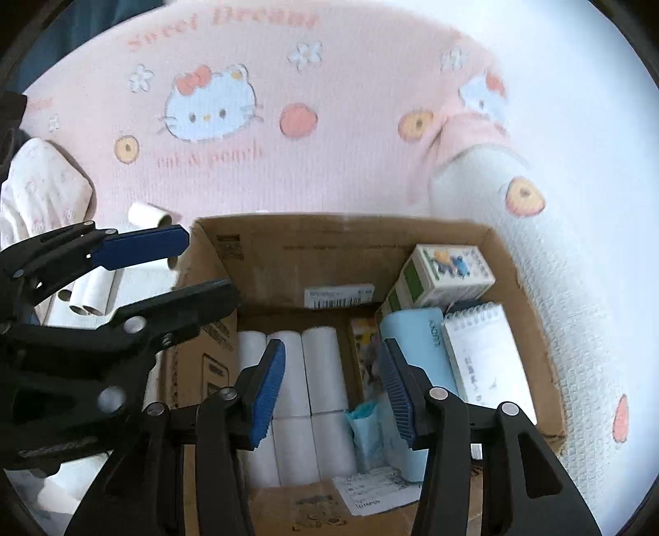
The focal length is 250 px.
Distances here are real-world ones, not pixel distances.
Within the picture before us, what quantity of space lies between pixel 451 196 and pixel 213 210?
0.41m

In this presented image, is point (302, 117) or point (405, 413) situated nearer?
point (405, 413)

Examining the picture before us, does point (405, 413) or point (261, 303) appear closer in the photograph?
point (405, 413)

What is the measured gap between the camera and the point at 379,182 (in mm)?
443

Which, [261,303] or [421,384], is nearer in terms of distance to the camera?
[421,384]

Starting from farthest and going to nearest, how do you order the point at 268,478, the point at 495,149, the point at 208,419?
the point at 495,149, the point at 268,478, the point at 208,419

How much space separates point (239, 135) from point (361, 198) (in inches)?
10.26

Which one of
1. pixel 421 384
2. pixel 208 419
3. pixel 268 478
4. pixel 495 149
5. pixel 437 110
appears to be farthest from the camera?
pixel 437 110

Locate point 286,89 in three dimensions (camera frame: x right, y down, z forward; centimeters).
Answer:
(-8.2, -34.0, 36.3)

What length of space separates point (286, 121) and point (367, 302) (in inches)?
14.02

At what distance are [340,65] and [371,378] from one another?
0.49m

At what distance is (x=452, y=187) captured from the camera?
388mm

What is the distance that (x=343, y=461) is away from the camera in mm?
206

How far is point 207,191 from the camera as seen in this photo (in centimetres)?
41.3

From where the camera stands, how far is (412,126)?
1.306 ft

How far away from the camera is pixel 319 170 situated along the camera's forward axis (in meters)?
0.45

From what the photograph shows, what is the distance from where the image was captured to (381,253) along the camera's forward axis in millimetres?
260

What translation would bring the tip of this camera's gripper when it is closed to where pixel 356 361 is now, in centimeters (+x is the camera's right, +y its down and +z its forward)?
(2.8, 6.2, 15.3)

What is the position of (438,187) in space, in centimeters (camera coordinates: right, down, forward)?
(19.9, -16.6, 42.0)

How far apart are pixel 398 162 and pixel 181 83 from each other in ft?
1.48

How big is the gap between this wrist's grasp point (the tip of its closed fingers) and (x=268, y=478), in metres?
0.18

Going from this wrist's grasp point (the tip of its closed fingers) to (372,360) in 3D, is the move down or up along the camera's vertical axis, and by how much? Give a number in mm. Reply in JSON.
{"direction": "down", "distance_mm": 61}

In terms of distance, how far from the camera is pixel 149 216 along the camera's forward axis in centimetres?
37.0

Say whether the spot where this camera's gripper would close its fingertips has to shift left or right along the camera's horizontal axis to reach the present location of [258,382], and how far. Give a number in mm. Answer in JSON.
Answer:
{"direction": "left", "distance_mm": 27}

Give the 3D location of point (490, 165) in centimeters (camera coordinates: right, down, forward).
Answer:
(22.1, -15.4, 27.6)

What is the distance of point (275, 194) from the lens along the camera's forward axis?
416 millimetres

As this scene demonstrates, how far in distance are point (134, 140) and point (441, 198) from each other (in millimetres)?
627
